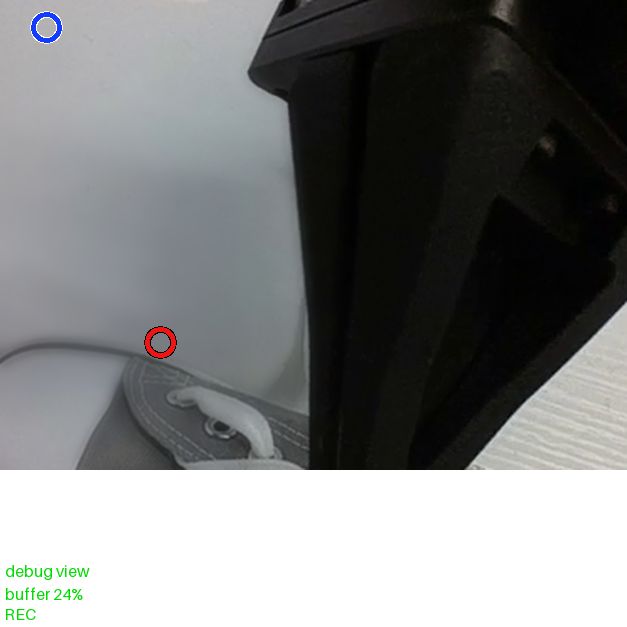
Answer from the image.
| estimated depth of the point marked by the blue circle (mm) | 377 |
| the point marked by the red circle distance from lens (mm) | 227 |
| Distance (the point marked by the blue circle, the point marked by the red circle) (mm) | 283 |
